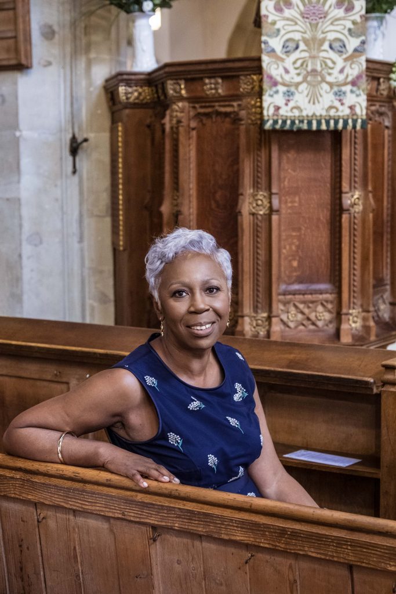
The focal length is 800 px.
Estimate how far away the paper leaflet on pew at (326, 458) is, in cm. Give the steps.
Endpoints: (287, 453), (355, 464)
Real size ~ 23.0 cm
Size in the image = sqrt((355 - 287)**2 + (464 - 453)**2) = 69 px
Depth = focal length * real size / size in the image = 800 * 23.0 / 69 = 266.7 cm
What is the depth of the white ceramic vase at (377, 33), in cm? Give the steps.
Endpoints: (375, 12), (375, 59)
Real size ~ 32.6 cm
Size in the image = 59 - 12 = 47 px
Depth = focal length * real size / size in the image = 800 * 32.6 / 47 = 554.9 cm
